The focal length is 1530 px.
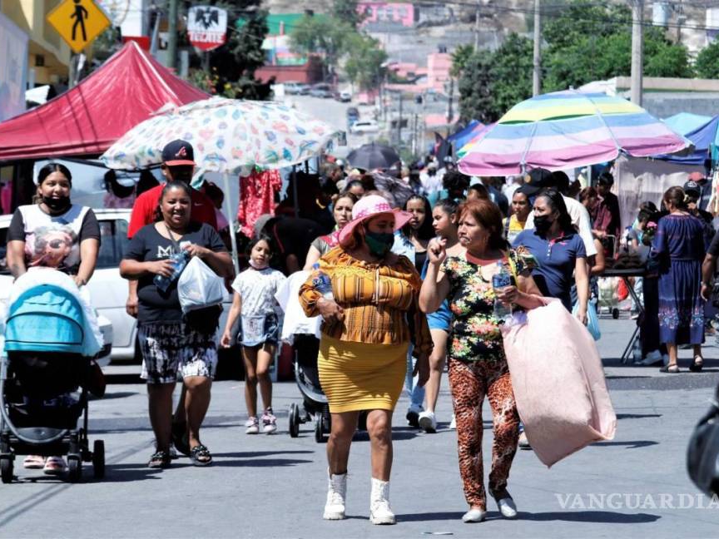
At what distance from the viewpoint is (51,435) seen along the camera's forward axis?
30.3 feet

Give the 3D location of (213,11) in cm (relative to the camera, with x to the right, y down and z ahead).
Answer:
(-527, -932, 5532)

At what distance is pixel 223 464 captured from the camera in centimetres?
1011

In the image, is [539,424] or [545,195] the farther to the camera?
[545,195]

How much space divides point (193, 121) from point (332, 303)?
8115 mm

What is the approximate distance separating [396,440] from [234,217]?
12496mm

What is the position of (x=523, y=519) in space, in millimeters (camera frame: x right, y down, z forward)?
(864, 1315, 8049)

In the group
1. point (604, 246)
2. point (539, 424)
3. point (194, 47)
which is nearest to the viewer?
point (539, 424)

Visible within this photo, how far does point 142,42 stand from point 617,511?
2909 cm

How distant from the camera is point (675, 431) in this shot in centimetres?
1137

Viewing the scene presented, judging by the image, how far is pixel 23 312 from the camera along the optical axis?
30.0 ft

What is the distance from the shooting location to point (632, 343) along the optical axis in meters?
16.8

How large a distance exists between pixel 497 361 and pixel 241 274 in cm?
422

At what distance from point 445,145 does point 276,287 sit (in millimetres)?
40612

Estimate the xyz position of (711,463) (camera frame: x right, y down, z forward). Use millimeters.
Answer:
(1024, 565, 4446)

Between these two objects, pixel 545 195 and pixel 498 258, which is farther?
pixel 545 195

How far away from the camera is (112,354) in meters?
15.7

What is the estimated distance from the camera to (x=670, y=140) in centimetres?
1589

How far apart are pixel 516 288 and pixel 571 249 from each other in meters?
2.74

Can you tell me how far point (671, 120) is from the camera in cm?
2754

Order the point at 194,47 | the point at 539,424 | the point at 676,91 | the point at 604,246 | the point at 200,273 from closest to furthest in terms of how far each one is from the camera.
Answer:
the point at 539,424 → the point at 200,273 → the point at 604,246 → the point at 676,91 → the point at 194,47

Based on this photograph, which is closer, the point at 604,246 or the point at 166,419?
the point at 166,419

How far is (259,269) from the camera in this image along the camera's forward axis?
1208 cm
